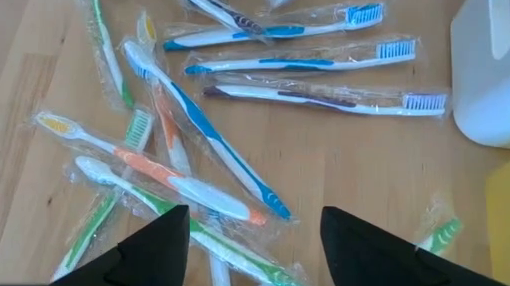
(1) For a grab at the centre of this view, which way should the robot correct to get the white bin @ <500, 30>, left or right?
Solution: right
(2) If this photo were placed immediately to the right of another photo, would the white bin @ <500, 30> be closer to the join than to this photo's outer edge?
Solution: no
